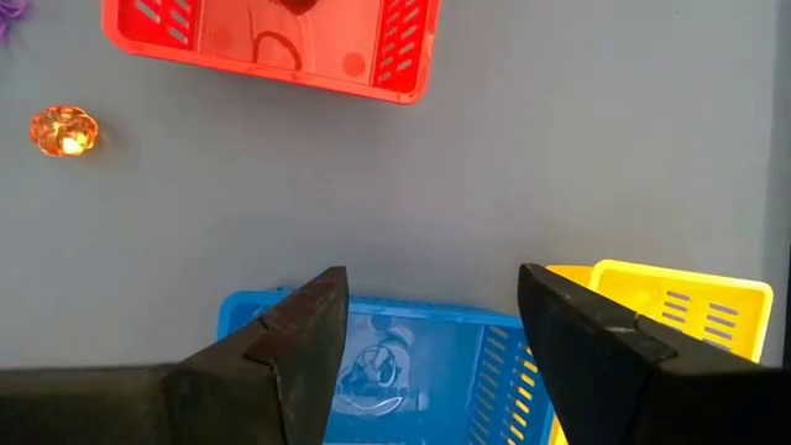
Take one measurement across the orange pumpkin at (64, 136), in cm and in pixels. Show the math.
Real size ≈ 2.2 cm
Edges: (64, 106), (64, 156)
Size in pixels = 156 − 106 = 50 px
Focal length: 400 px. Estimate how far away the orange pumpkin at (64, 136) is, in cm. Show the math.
Distance = focal length × real size / size in pixels = 400 × 2.2 / 50 = 17.6 cm
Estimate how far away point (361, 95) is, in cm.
15.2
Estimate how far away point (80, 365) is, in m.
0.190
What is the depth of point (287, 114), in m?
0.201
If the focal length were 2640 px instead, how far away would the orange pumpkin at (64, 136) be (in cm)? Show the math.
Distance = focal length × real size / size in pixels = 2640 × 2.2 / 50 = 116.2 cm
